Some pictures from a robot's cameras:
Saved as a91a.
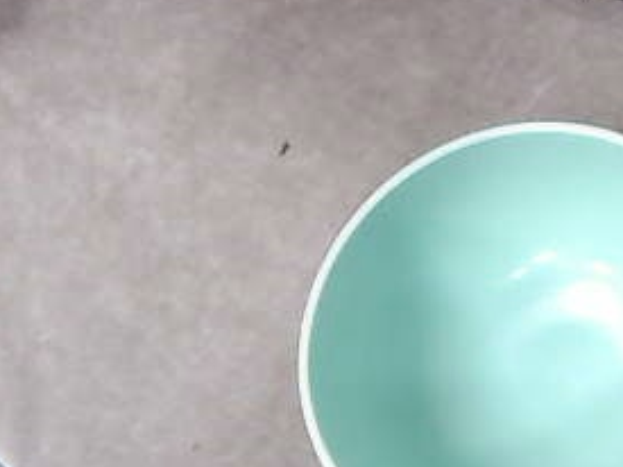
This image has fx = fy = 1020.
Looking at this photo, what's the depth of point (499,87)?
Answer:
approx. 35.3 centimetres
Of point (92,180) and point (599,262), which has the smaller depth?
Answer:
point (599,262)
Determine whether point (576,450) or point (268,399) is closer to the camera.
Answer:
point (576,450)
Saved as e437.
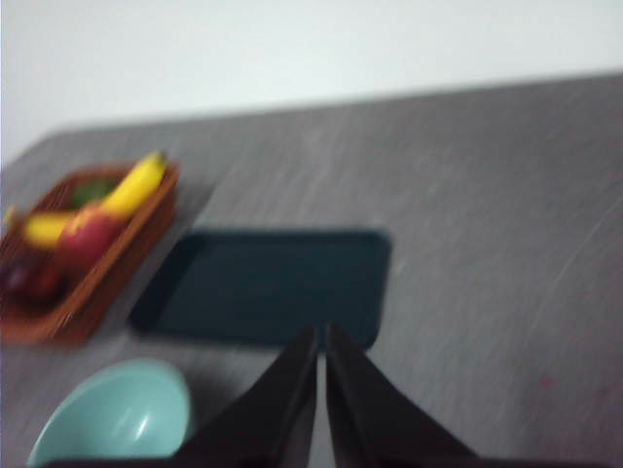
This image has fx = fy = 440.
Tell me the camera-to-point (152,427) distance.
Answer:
approx. 36.7 centimetres
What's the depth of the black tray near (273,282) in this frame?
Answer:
approx. 47.1 centimetres
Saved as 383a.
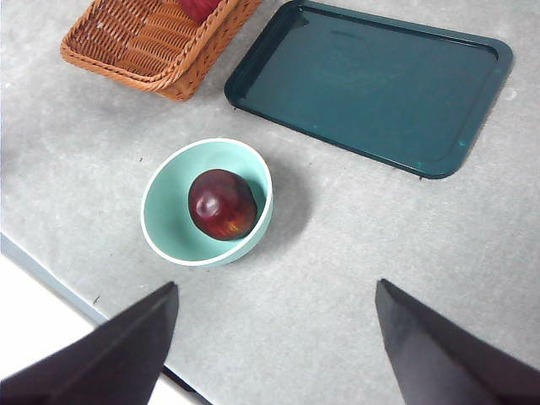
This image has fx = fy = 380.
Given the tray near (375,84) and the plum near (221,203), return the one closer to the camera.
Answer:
the plum
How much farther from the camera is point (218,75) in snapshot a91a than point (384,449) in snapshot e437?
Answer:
34.6 centimetres
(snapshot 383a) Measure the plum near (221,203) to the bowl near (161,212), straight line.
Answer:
approx. 6.8 centimetres
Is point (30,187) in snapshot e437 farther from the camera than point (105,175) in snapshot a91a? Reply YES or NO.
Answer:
YES
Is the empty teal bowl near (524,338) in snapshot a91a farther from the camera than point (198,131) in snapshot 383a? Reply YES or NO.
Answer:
NO
